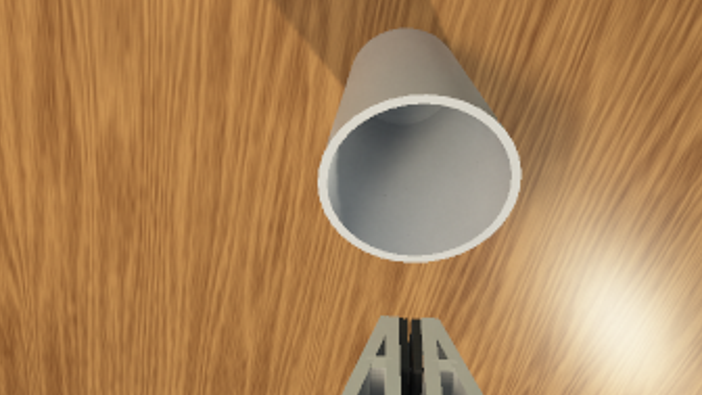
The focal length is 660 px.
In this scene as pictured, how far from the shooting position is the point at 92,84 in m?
0.281

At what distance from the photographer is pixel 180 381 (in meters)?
0.393

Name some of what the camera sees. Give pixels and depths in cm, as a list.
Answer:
- cup (416, 153): 27.1 cm

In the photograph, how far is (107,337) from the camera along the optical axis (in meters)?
0.372

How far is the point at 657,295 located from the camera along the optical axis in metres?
0.350

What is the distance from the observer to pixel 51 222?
1.067ft

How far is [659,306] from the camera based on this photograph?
0.354 metres

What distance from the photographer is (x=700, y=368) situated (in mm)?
382
